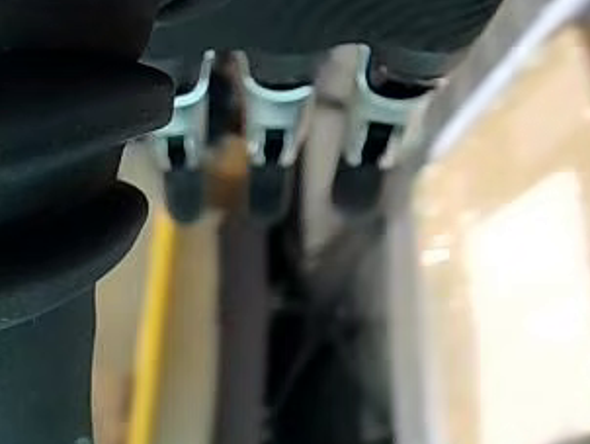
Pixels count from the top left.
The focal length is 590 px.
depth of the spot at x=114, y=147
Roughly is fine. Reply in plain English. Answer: The spot at x=114, y=147 appears at a camera distance of 69 millimeters.
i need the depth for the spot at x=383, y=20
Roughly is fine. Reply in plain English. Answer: The estimated depth of the spot at x=383, y=20 from the camera is 99 millimeters.
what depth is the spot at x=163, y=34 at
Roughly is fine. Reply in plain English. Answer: The z-distance from the camera to the spot at x=163, y=34 is 92 millimeters.
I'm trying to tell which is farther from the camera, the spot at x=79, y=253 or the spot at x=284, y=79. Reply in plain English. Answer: Between the spot at x=79, y=253 and the spot at x=284, y=79, the more distant from the lens is the spot at x=284, y=79.
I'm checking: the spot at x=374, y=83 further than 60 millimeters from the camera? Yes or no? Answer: yes
